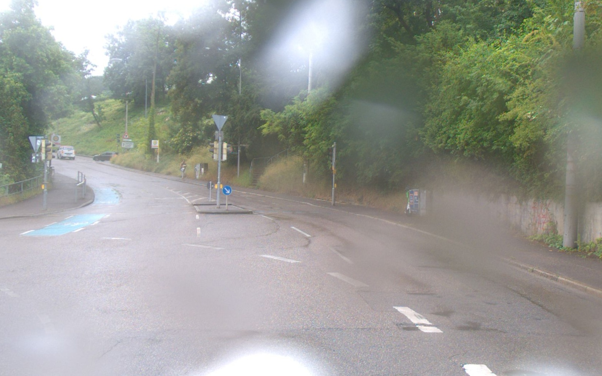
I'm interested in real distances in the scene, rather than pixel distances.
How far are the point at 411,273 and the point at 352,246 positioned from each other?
4610mm

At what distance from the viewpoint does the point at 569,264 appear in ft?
39.8

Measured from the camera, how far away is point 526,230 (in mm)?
18314

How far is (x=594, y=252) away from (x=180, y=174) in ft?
170

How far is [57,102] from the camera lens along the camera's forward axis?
36828 mm

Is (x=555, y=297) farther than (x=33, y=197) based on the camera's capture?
No

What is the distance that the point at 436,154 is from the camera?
24083 millimetres

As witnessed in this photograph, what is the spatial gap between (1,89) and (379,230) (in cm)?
2327

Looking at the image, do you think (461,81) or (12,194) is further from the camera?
(12,194)

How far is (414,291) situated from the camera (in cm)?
971

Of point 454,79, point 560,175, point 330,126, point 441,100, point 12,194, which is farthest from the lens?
point 330,126

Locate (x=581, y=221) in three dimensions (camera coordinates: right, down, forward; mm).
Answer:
(7001, 793, 15186)

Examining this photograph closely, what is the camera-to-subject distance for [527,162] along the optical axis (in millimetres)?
17816

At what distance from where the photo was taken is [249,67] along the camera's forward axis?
58.4 metres

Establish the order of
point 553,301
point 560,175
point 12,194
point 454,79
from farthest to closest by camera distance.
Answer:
point 12,194 > point 454,79 > point 560,175 > point 553,301

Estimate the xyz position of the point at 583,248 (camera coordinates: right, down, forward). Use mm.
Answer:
(6802, 1379, 14655)

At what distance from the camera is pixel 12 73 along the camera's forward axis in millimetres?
36447

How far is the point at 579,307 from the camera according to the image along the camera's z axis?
8.58 metres

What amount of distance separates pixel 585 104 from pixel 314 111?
2186 centimetres

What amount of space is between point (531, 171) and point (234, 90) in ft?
148

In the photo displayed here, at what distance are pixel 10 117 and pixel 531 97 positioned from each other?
1093 inches

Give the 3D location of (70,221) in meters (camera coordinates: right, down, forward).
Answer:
(-9.03, 1.23, 24.68)
